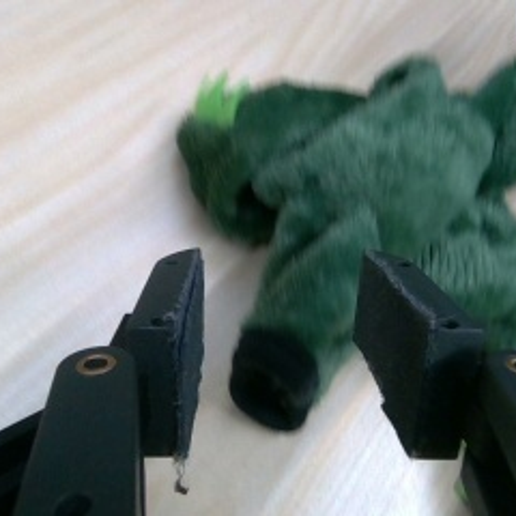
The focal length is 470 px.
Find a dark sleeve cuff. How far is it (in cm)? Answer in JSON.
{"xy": [274, 377], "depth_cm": 14.1}
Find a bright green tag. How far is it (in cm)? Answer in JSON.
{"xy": [218, 99], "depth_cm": 23.0}
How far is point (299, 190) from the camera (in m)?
0.159
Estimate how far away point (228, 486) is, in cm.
15.1
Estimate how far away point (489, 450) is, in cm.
6.8
